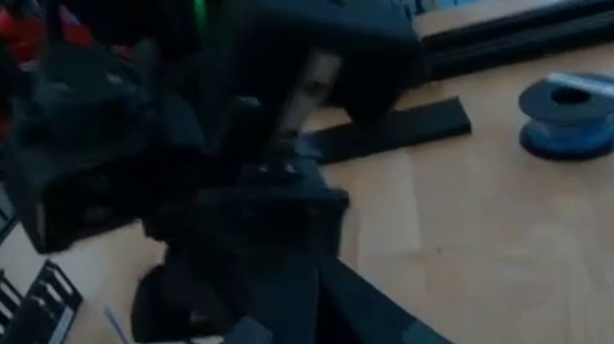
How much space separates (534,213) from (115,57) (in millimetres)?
278

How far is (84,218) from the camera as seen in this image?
0.586 feet

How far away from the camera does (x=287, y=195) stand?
168mm

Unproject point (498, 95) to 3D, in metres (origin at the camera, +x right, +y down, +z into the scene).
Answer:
(0.171, -0.068, 0.462)

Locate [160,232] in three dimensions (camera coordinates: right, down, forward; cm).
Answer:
(-5.9, 2.4, 19.4)

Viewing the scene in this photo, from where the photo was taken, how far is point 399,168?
41.4 centimetres

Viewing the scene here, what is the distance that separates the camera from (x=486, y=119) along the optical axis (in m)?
0.436

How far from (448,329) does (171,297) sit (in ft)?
0.539

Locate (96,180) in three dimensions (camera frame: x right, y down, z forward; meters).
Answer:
(-0.074, 0.003, 0.169)

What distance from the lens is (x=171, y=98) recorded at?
0.193 m

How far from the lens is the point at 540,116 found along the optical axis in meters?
0.361

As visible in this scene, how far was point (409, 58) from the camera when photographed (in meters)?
0.153

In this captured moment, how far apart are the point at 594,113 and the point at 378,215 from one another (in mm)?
159

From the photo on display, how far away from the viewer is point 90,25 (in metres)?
0.191

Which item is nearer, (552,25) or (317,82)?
(317,82)

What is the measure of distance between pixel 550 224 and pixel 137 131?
0.266 m

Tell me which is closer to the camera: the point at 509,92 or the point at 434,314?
the point at 434,314

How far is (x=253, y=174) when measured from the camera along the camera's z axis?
17.1cm

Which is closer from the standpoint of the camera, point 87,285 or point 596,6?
point 87,285

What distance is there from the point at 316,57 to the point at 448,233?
0.767 feet

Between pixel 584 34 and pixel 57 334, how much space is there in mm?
521

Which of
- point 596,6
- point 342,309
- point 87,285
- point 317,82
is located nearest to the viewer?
point 342,309

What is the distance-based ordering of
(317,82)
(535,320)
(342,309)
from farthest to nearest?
1. (535,320)
2. (317,82)
3. (342,309)
